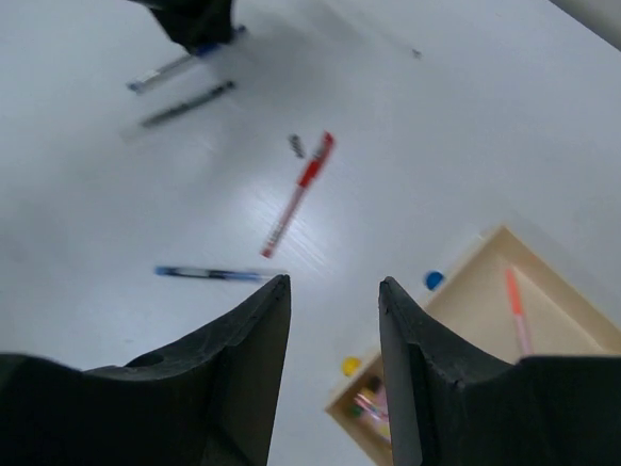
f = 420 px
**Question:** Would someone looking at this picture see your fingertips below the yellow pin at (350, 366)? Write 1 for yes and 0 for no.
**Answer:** 0

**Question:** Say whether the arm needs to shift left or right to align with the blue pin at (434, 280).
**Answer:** right

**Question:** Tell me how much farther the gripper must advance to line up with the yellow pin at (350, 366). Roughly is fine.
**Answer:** 0.07m

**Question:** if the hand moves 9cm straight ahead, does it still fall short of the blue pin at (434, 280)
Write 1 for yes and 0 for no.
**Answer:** 1

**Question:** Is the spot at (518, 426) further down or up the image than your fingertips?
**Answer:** down

